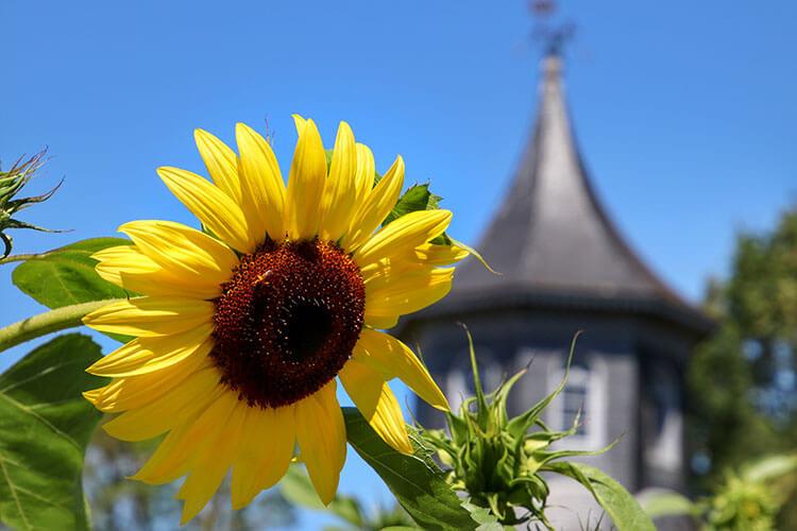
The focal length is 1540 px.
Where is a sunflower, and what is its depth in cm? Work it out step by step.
Position in the image: (269, 317)
Opposite edges: (148, 482), (396, 157)
Size in the image = √((396 - 148)² + (482 - 157)²) = 409 px
Real size ≈ 15.1 cm
Distance = focal length · real size / size in the image = 1540 · 15.1 / 409 = 56.9 cm
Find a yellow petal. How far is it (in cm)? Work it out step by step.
Position in the image: (151, 315)
Opposite edges: (83, 321), (213, 312)
Size in the image = √((213 - 83)² + (321 - 312)²) = 130 px
Real size ≈ 4.6 cm
Distance = focal length · real size / size in the image = 1540 · 4.6 / 130 = 54.5 cm
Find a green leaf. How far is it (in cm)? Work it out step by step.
Position in the image: (69, 276)
Opposite edges: (12, 275), (134, 293)
Size in the image = √((134 - 12)² + (293 - 275)²) = 123 px
Real size ≈ 5.0 cm
Distance = focal length · real size / size in the image = 1540 · 5.0 / 123 = 62.6 cm
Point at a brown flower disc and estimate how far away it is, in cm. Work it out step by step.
Position in the image: (287, 320)
Opposite edges: (240, 398), (334, 245)
Size in the image = √((334 - 240)² + (398 - 245)²) = 180 px
Real size ≈ 6.7 cm
Distance = focal length · real size / size in the image = 1540 · 6.7 / 180 = 57.3 cm
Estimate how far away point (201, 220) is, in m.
0.55
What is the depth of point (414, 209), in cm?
57.7
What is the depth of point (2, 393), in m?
0.63
